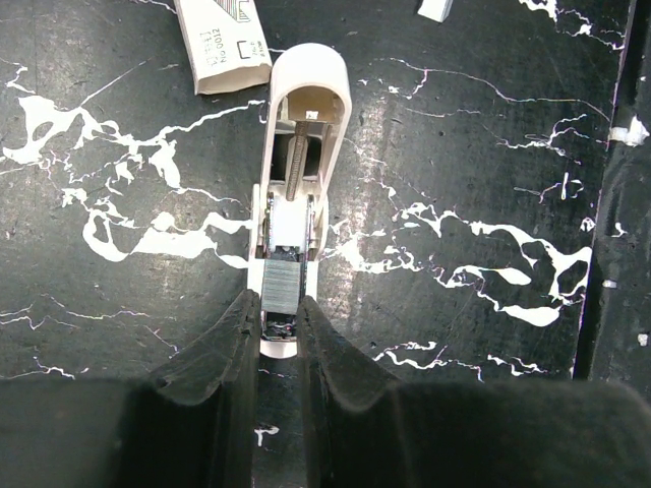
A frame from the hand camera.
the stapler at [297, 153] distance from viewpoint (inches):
5
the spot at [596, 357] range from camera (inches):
8
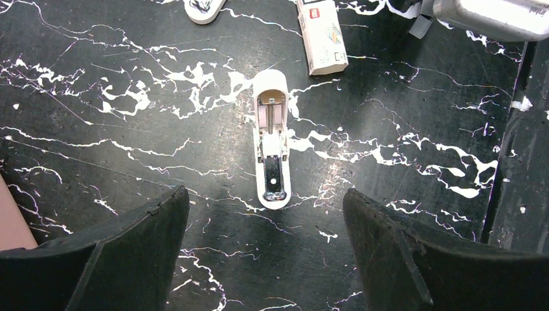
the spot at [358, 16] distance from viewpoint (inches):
10
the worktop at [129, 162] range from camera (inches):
9
